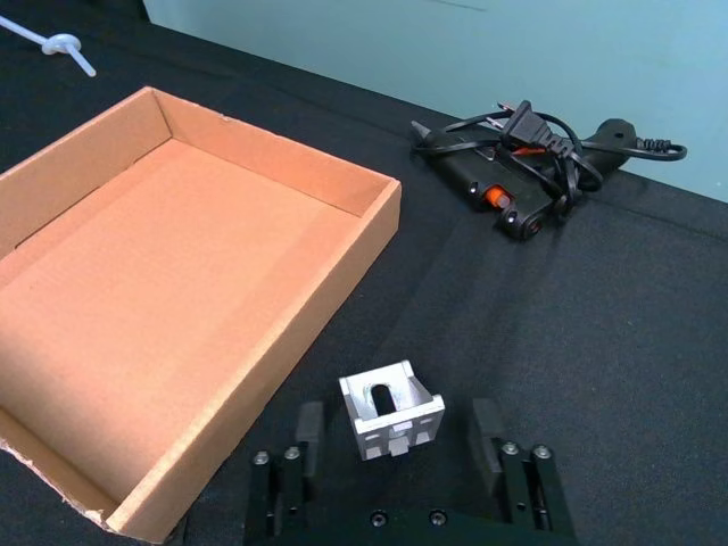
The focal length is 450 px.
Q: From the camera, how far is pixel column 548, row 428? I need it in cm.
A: 20.6
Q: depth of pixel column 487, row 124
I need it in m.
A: 0.347
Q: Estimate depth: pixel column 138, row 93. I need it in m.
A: 0.305
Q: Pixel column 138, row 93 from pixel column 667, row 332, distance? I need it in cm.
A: 35.9
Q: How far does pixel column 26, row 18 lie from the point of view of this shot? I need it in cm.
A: 46.4
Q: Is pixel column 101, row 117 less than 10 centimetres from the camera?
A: no
